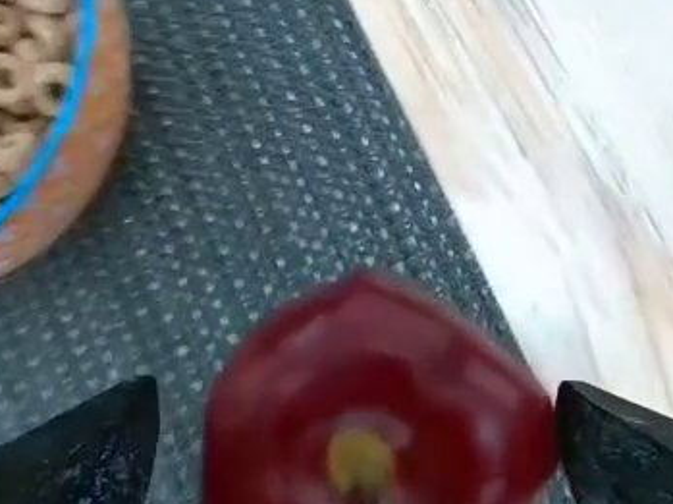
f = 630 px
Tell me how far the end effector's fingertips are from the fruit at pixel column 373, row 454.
0.5 in

